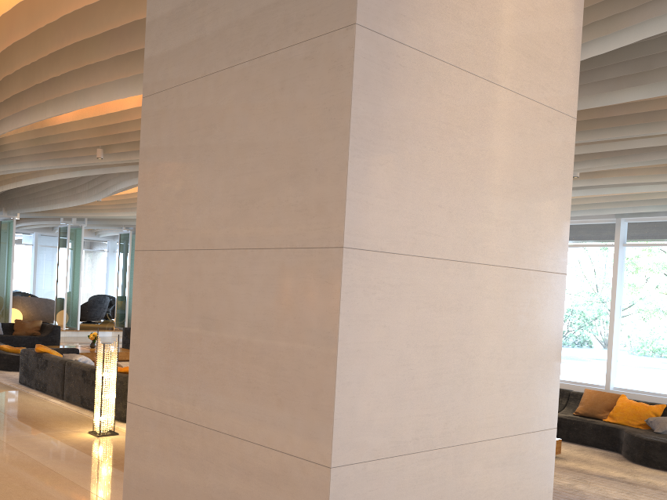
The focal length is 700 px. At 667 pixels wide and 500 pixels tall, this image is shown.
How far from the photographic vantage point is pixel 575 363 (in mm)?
13946

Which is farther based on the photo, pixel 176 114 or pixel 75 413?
pixel 75 413

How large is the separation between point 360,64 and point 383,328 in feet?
2.50

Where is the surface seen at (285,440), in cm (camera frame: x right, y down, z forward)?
(-15, 58, 208)

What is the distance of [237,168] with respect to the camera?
7.80ft

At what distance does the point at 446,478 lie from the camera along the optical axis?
228 cm

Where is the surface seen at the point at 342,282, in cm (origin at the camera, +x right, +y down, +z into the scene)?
(3, 9, 196)

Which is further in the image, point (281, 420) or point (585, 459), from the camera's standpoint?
point (585, 459)

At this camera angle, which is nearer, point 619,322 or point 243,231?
point 243,231

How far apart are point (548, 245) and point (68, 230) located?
66.9 ft

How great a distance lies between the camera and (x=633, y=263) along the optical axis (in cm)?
1330

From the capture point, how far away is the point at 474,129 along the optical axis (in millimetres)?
2377

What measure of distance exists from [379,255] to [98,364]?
6.53 meters

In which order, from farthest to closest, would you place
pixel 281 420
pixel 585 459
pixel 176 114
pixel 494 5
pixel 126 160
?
pixel 126 160, pixel 585 459, pixel 176 114, pixel 494 5, pixel 281 420

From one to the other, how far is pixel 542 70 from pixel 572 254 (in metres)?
12.3

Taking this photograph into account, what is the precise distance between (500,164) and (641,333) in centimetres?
1194

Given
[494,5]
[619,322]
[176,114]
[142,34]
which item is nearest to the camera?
[494,5]

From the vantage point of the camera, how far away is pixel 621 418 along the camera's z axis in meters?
8.49

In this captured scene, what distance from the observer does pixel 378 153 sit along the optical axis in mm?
2059

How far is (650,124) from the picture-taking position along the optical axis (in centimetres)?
695

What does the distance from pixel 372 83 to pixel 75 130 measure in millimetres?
8860

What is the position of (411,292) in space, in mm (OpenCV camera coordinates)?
(241, 133, 2156)

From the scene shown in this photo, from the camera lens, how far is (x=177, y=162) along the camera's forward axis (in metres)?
2.67
